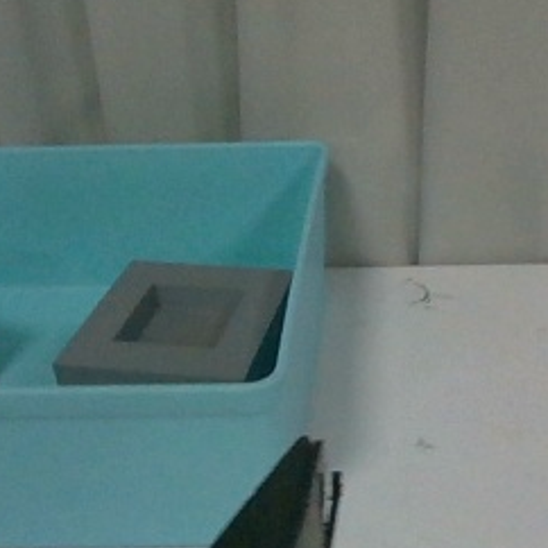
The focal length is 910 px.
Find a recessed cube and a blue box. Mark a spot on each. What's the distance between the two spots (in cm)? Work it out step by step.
Recessed cube: pixel (175, 322), depth ~ 45.2 cm
Blue box: pixel (26, 463), depth ~ 38.1 cm
Difference in the image plane ~ 7.1 cm
Depth difference = 45.2 - 38.1 = 7.1 cm
Total distance = sqrt(difference in the image plane**2 + depth difference**2) = sqrt(7.1**2 + 7.1**2) = 10.0 cm
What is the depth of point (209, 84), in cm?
55.0
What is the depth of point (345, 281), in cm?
60.9
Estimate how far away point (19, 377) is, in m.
0.52
